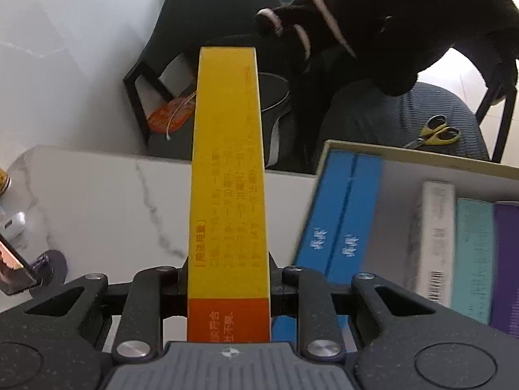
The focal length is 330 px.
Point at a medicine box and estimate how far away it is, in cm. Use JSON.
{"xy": [227, 190], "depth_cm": 9.8}
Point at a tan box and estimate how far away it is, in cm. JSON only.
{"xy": [450, 159], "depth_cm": 22.9}
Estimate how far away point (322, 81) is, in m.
0.810
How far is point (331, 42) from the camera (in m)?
0.709
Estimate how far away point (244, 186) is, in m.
0.099
